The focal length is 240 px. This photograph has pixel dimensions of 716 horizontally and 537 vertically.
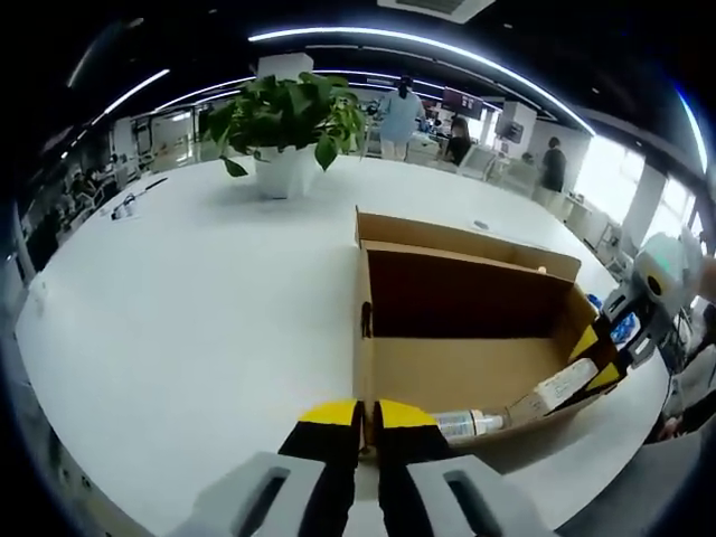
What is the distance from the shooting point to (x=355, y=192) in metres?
0.549

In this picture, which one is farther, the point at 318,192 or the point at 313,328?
the point at 318,192

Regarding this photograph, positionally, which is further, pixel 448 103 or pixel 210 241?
pixel 448 103

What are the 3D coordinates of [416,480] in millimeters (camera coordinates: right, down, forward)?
(13, 53, 49)

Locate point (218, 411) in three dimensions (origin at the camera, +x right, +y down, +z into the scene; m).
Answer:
(-0.134, 0.107, 0.158)

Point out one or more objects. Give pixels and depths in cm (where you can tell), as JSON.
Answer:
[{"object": "potted plant", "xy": [285, 112], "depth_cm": 30.6}, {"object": "open cardboard shoe box", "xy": [459, 375], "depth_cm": 20.4}, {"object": "blue packet", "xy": [623, 327]}, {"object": "long white printed tube", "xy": [555, 391], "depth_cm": 13.8}, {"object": "white table", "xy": [190, 302], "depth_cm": 23.9}]

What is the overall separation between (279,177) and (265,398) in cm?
44.1

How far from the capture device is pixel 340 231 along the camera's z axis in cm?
40.1

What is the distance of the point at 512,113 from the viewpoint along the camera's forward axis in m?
3.509

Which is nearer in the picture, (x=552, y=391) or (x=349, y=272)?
(x=552, y=391)

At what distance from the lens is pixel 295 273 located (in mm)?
304

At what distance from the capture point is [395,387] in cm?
18.9

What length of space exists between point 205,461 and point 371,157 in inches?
121.80

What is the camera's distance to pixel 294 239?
0.364 m

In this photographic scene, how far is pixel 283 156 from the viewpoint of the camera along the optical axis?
39.7cm

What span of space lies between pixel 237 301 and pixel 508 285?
0.309 metres

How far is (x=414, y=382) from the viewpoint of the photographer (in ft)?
0.640

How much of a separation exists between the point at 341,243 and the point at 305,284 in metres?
0.112
